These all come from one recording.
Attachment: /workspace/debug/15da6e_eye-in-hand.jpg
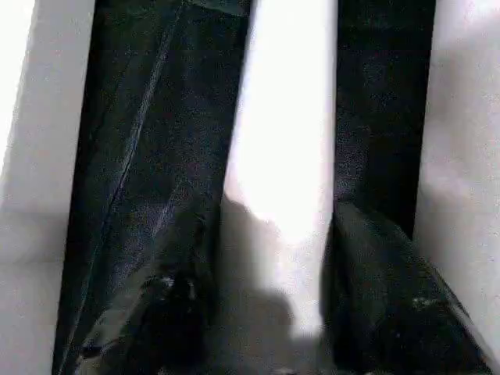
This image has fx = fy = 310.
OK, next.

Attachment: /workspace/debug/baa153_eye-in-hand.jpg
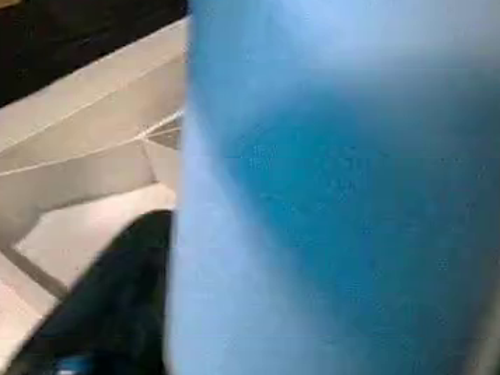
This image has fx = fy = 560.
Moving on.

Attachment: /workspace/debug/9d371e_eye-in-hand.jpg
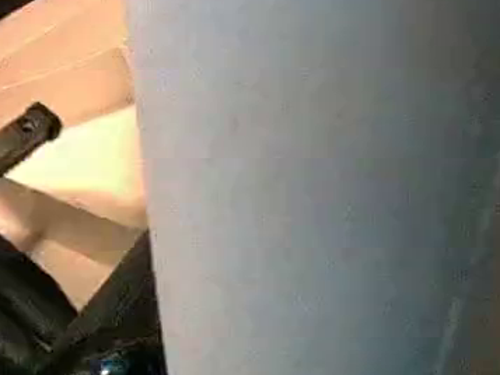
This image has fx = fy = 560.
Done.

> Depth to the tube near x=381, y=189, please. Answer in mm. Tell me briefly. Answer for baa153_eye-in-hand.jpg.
53 mm or so.
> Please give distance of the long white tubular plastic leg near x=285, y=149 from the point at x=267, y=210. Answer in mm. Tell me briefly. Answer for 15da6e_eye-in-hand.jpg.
My estimate is 20 mm.
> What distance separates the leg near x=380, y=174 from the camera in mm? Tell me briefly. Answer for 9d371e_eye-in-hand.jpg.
Roughly 47 mm.
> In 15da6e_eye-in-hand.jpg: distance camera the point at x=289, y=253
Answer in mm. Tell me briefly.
Somewhere near 90 mm.
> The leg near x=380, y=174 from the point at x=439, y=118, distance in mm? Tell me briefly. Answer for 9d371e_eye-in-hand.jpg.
The distance is about 7 mm.
